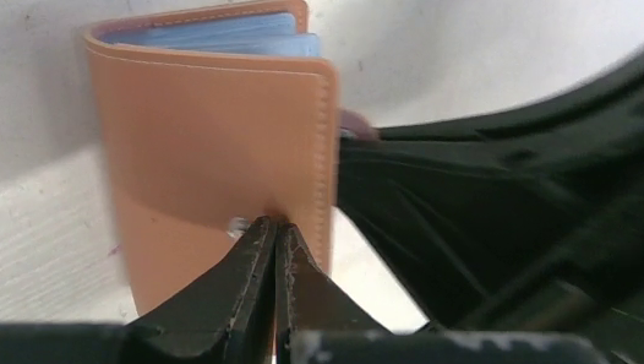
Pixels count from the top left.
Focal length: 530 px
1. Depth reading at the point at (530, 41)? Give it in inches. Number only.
12.0
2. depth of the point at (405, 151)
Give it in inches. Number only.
6.7
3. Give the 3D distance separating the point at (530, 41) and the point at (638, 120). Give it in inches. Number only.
7.8
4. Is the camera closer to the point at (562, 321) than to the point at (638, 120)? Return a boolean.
False
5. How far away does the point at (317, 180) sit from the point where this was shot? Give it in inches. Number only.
5.6
